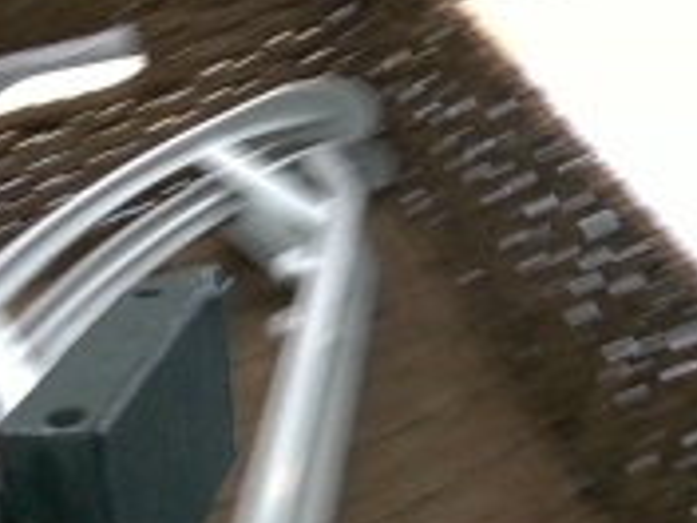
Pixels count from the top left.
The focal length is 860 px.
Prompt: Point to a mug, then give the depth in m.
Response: can't see any mug

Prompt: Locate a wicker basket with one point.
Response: (540, 283)

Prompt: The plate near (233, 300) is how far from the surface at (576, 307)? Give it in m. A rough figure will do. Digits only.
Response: not in frame

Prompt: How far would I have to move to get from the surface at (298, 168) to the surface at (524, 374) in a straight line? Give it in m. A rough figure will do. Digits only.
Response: 0.12

